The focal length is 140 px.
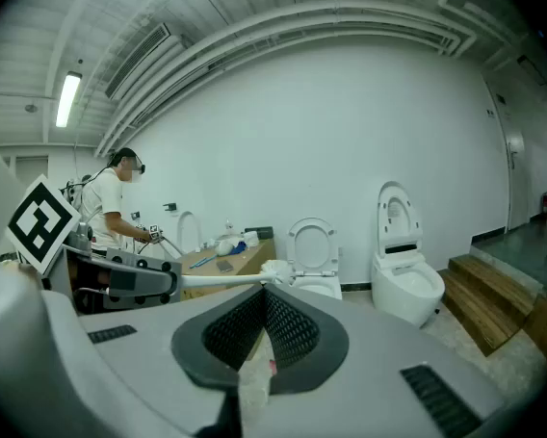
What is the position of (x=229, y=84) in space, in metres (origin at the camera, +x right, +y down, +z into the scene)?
(-0.460, -1.469, 1.192)

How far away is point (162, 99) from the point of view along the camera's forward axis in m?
1.30

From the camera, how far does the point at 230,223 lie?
4.533 ft

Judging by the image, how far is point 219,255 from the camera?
0.97 m

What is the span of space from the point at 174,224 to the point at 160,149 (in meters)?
1.11

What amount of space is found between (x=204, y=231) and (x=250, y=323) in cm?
169.6

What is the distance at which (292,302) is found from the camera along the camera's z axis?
8.3 centimetres

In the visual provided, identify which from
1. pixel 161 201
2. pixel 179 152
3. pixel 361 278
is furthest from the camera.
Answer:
pixel 161 201

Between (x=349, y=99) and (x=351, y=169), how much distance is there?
639mm

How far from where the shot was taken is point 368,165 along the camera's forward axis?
3.440ft

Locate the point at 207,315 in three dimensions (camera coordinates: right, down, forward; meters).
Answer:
(-0.035, 0.052, 0.066)

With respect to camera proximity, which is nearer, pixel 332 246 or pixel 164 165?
pixel 332 246

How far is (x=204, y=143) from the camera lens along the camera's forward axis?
1.40 meters

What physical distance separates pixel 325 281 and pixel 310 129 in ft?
3.97

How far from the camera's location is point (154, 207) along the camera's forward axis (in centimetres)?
182.7

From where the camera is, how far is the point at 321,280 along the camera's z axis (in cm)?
96.5

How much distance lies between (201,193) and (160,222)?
1.00 m

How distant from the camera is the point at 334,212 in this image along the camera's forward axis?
119.6 cm

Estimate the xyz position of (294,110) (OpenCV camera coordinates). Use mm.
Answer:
(196, -970, 1115)

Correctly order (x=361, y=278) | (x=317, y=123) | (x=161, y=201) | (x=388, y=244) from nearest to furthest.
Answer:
1. (x=388, y=244)
2. (x=317, y=123)
3. (x=361, y=278)
4. (x=161, y=201)

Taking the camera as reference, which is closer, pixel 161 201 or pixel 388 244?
pixel 388 244

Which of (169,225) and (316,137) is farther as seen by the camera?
(169,225)

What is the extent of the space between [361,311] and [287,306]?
0.04 meters
